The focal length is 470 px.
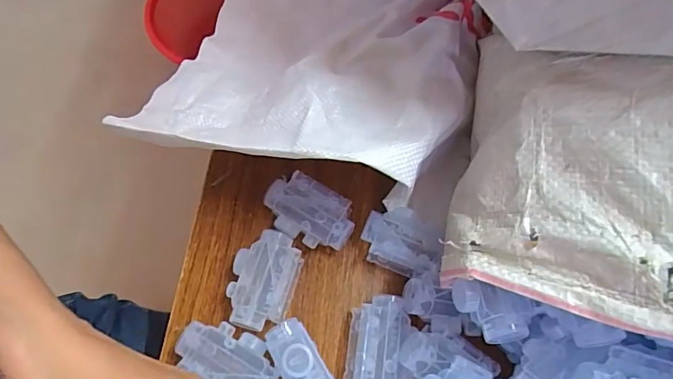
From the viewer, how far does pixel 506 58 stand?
1.013 ft

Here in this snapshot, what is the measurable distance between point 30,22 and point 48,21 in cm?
5.0

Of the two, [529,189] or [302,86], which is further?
[302,86]

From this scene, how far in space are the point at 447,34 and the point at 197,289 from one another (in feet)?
0.870

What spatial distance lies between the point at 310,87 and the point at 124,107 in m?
1.116

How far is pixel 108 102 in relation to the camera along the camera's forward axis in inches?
50.82

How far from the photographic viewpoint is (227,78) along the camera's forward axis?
410 millimetres

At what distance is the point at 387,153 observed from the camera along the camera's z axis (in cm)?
28.3

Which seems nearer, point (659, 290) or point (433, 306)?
point (659, 290)

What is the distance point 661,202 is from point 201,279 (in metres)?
0.296

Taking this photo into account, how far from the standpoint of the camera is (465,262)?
26.6 cm

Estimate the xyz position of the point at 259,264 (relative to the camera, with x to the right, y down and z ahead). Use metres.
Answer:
(-0.056, 0.054, 0.338)

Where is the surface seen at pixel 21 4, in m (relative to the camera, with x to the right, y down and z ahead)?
(-0.906, -0.533, 1.343)

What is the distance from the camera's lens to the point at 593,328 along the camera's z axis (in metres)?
0.236

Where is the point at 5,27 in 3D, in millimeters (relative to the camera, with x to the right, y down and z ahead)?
(-944, -461, 1332)

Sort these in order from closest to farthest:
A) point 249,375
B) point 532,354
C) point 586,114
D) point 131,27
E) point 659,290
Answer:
point 659,290, point 586,114, point 532,354, point 249,375, point 131,27

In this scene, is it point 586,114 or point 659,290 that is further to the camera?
point 586,114

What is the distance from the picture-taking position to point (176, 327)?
340 mm

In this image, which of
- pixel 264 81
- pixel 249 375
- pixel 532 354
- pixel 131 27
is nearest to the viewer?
pixel 532 354

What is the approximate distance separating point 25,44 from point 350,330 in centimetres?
142.8

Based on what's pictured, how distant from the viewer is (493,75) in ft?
1.042

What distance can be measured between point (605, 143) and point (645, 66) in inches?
1.72

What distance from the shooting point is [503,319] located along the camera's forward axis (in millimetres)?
258
